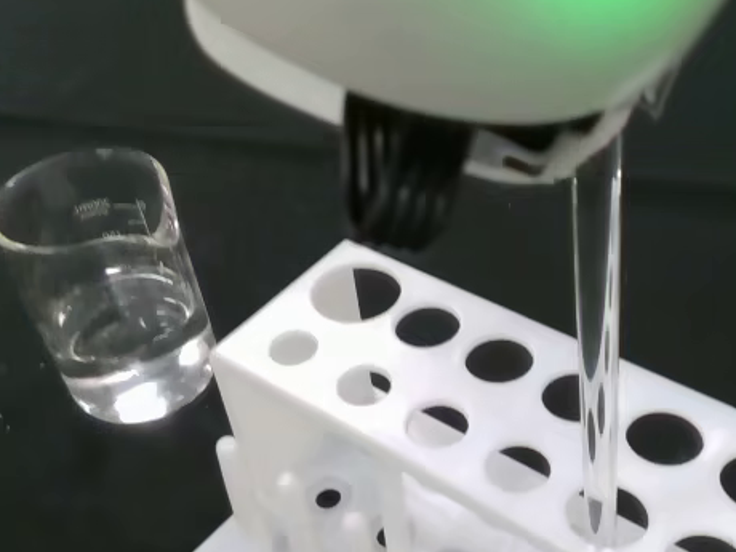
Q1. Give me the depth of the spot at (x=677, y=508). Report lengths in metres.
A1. 0.257 metres

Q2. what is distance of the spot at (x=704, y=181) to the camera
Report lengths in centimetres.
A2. 50.7 centimetres

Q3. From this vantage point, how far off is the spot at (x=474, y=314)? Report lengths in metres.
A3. 0.325 metres

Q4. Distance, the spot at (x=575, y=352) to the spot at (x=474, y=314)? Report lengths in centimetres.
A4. 3.7 centimetres

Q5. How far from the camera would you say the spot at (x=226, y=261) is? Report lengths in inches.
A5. 19.7 inches

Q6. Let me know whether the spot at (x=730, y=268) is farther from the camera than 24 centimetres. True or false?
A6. true

